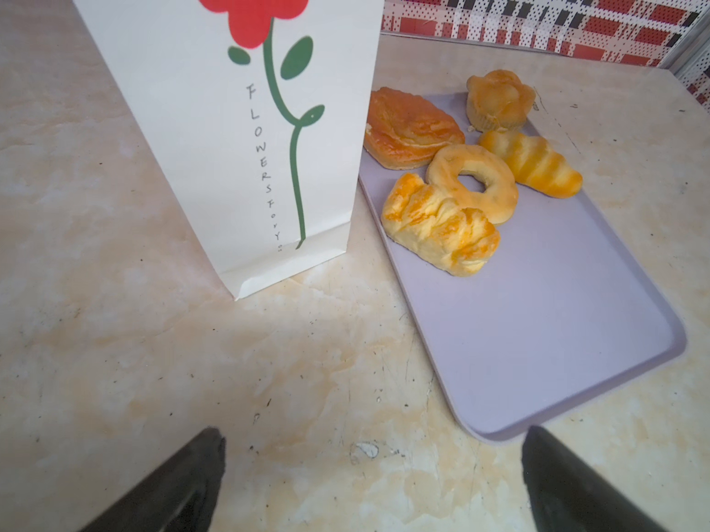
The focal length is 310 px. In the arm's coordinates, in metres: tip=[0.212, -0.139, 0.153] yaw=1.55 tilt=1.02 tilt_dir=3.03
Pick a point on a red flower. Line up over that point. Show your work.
Red flower: at (258, 21)
Spot straight below the gripper: (341, 463)
Offset right in the picture: about -0.048 m
Offset up in the picture: about 0.129 m
Picture right, in the arm's axes = (cos(yaw), sin(yaw)) = (cos(1.55), sin(1.55)) = (0.021, 1.000)
Picture up, in the arm's axes = (-sin(yaw), cos(yaw)) = (-1.000, 0.021)
Move = offset right * picture right + offset up * picture up = -0.048 * (0.021, 1.000) + 0.129 * (-1.000, 0.021) = (-0.130, -0.045) m
New position = tip + move = (0.212, -0.139) + (-0.130, -0.045) = (0.082, -0.184) m
Distance to move = sqrt((-0.130)^2 + (-0.045)^2) = 0.138 m
Lined up to begin with (within 0.02 m)? 0.138 >= 0.02, so no
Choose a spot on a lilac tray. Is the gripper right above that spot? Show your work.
Lilac tray: at (538, 332)
Spot straight below the gripper: (341, 463)
Offset right in the picture: about 0.181 m
Offset up in the picture: about 0.098 m
Picture right, in the arm's axes = (cos(yaw), sin(yaw)) = (cos(1.55), sin(1.55)) = (0.021, 1.000)
Picture up, in the arm's axes = (-sin(yaw), cos(yaw)) = (-1.000, 0.021)
Move = offset right * picture right + offset up * picture up = 0.181 * (0.021, 1.000) + 0.098 * (-1.000, 0.021) = (-0.094, 0.183) m
New position = tip + move = (0.212, -0.139) + (-0.094, 0.183) = (0.118, 0.044) m
Distance to move = sqrt((-0.094)^2 + 0.183^2) = 0.206 m
Lined up (within 0.02 m)? 0.206 >= 0.02, so no
